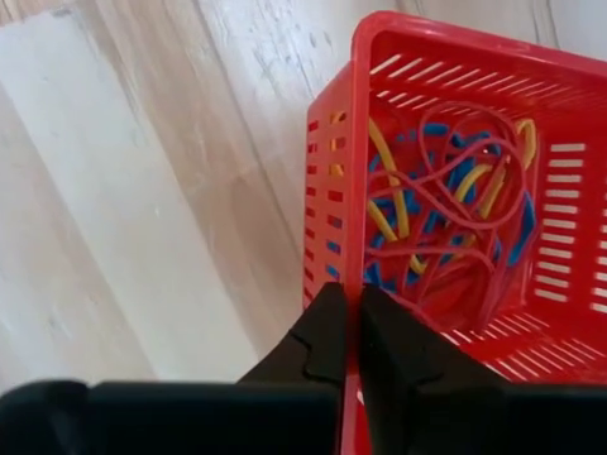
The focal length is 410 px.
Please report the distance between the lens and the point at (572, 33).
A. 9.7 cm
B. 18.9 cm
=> B.
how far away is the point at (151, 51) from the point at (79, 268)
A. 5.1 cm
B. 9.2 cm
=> B.
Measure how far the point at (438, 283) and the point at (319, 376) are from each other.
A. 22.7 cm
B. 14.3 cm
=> B.
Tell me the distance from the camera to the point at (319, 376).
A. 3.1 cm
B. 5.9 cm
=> B.
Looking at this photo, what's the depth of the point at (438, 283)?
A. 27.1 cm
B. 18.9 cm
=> B.
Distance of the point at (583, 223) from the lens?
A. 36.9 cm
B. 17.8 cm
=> B.
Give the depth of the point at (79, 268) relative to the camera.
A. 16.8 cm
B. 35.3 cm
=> A.
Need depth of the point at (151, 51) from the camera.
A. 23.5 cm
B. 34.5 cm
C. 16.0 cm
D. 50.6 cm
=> C.
